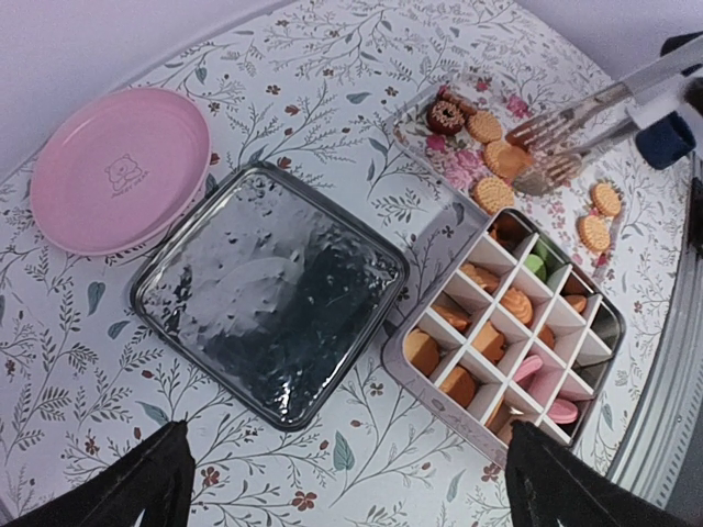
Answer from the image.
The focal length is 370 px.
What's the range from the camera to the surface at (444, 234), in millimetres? ~359 millimetres.
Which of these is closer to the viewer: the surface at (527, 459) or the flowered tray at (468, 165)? The surface at (527, 459).
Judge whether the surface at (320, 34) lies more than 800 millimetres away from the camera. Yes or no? No.
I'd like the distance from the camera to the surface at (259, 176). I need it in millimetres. ~347 millimetres.
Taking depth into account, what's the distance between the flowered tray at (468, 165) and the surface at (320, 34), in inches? ~10.7 inches.
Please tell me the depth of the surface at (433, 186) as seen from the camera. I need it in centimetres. ~37.8 centimetres.
